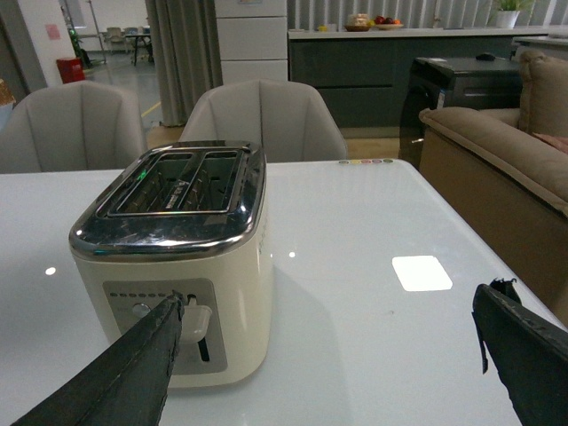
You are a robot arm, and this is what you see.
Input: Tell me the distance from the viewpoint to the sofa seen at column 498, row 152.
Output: about 122.2 centimeters
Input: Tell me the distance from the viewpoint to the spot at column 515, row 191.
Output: about 112.5 centimeters
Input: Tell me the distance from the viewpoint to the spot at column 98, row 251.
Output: about 25.5 centimeters
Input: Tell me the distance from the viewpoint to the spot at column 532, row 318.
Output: about 8.2 centimeters
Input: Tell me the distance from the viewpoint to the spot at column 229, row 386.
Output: about 36.5 centimeters
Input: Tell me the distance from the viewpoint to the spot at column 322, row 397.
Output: about 35.5 centimeters
